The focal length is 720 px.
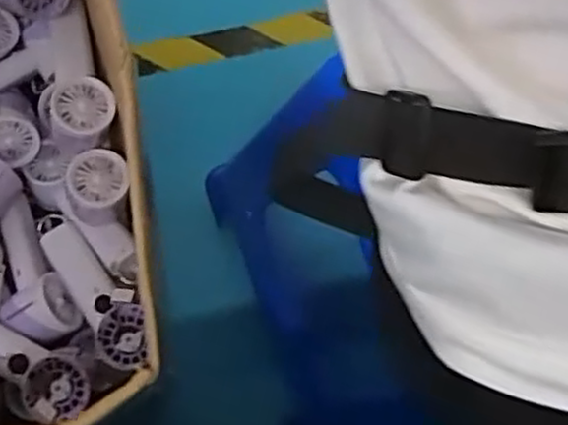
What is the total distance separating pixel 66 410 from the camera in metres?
0.68

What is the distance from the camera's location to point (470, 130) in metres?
0.25

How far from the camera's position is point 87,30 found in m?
0.72

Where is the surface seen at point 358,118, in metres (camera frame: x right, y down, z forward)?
(0.029, -0.038, 0.289)

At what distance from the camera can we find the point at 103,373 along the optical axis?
0.73 meters

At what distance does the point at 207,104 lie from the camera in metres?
0.90

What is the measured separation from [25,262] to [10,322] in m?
0.07

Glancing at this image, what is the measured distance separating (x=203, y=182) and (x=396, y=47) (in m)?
0.61

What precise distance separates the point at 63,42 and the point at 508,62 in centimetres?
56.1

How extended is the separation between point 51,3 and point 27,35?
0.278 feet

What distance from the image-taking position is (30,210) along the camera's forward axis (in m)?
0.78

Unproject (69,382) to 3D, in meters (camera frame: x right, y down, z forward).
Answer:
(-0.204, 0.159, 0.684)

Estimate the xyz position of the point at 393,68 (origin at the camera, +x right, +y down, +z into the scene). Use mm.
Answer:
(42, -56, 281)

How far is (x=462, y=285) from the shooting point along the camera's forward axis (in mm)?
253

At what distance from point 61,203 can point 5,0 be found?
0.23 m

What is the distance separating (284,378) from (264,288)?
116 millimetres

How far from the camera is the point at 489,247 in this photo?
0.25m

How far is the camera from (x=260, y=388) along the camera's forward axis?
814 mm
